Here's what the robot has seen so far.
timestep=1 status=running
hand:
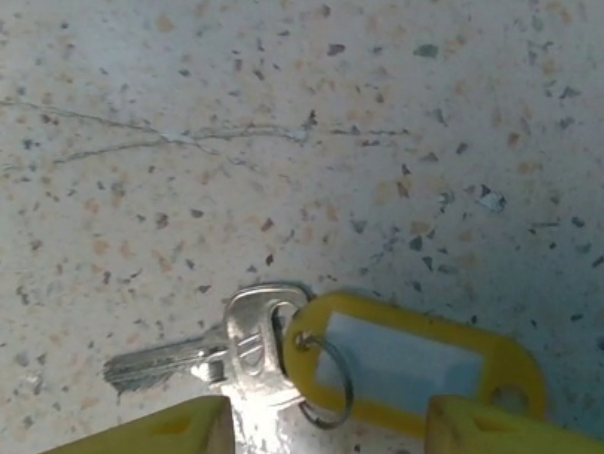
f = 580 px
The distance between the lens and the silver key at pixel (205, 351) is 12.6cm.
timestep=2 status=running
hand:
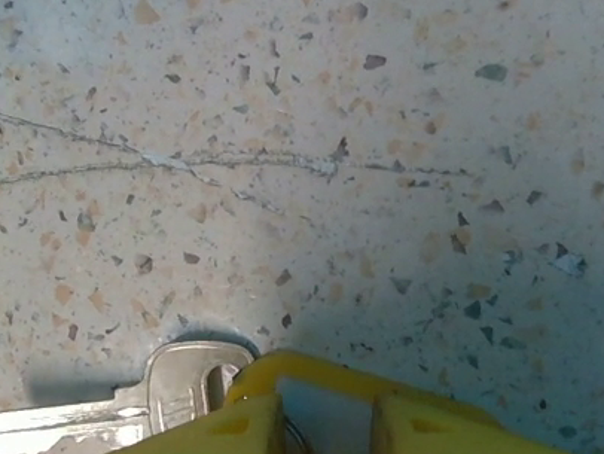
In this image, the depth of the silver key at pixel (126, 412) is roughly 10.7cm.
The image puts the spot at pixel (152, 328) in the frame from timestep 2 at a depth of 10.6cm.
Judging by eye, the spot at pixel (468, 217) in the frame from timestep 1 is 10.7cm from the camera.
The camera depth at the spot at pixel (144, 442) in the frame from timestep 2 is 7.6cm.
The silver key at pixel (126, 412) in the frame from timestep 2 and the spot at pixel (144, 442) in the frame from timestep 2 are 3.3cm apart.
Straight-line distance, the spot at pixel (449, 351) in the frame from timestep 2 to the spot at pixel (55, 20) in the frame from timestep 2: 9.3cm.
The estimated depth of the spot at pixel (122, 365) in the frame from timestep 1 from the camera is 13.4cm.
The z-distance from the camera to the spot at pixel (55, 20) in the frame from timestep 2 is 11.0cm.
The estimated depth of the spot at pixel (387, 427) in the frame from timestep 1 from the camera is 10.9cm.
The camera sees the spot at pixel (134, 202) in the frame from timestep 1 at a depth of 13.5cm.
